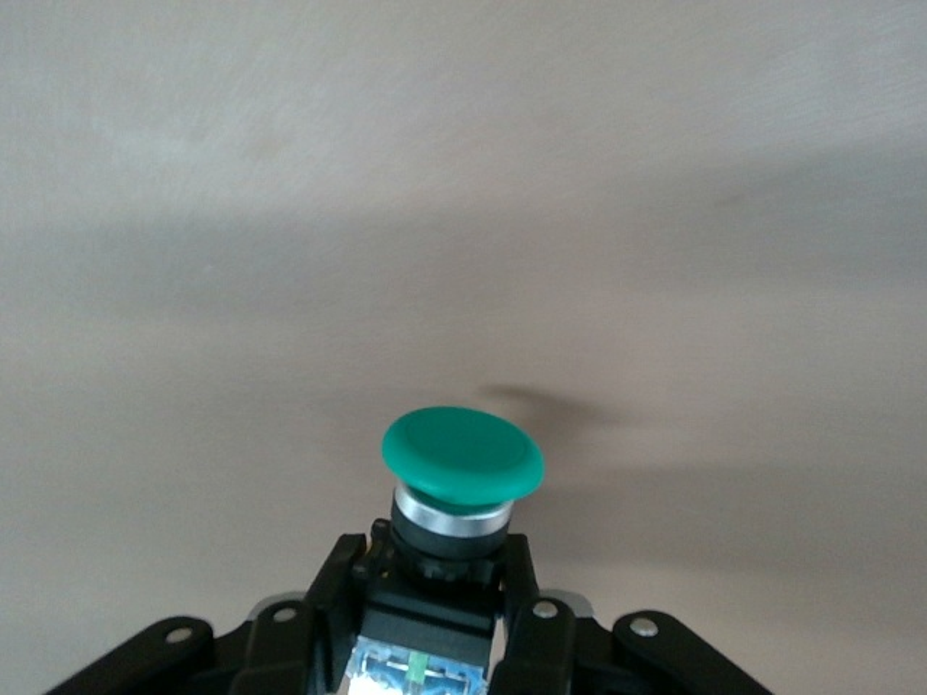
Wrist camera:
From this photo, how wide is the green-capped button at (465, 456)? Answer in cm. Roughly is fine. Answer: 4 centimetres
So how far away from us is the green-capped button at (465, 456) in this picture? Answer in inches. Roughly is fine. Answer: 5 inches
